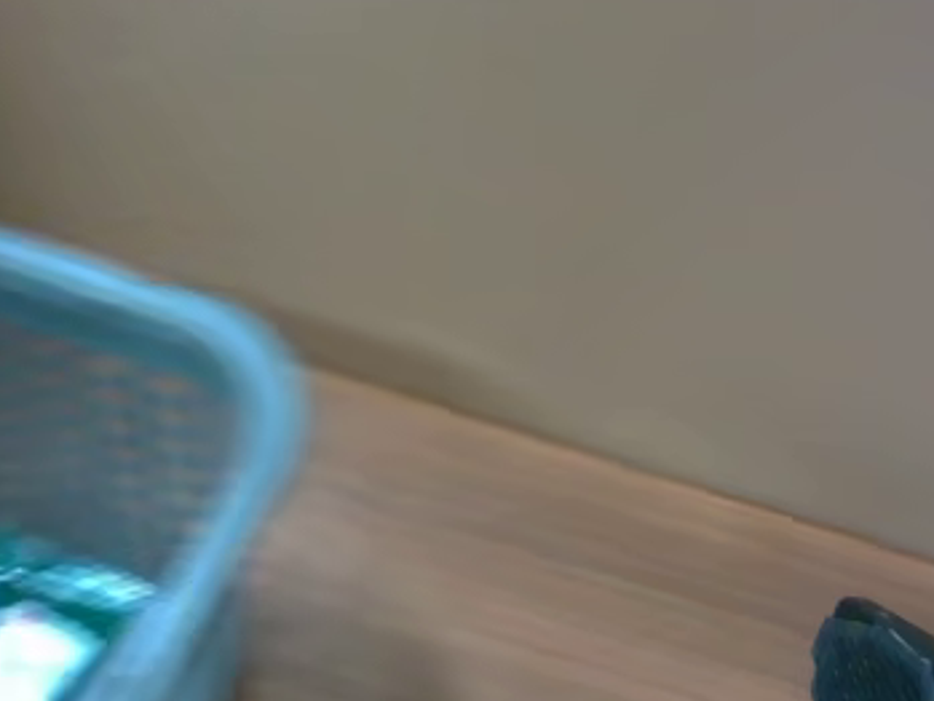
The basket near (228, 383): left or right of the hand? Left.
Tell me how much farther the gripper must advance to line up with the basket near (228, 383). 26.4 centimeters.
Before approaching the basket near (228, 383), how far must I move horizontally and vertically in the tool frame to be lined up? 5.9 centimeters left / 11.0 centimeters down.
